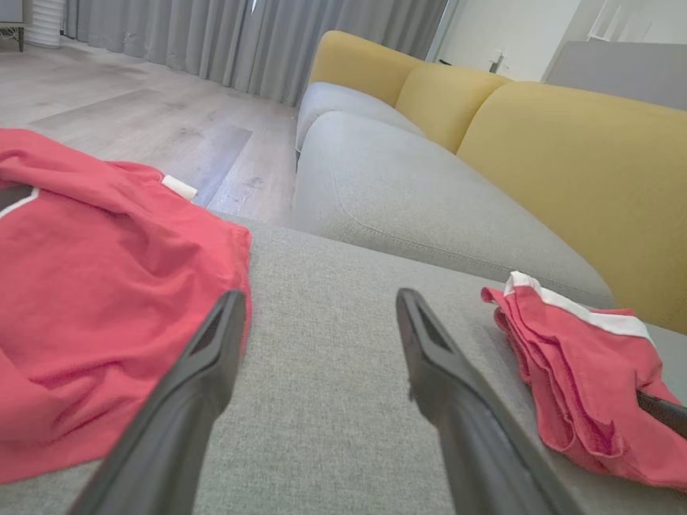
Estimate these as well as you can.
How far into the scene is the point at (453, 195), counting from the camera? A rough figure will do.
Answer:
78 cm
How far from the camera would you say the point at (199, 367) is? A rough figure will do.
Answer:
7 cm
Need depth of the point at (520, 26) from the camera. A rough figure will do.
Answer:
204 cm
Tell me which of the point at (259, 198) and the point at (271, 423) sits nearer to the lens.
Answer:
the point at (271, 423)
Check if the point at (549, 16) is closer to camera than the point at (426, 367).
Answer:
no
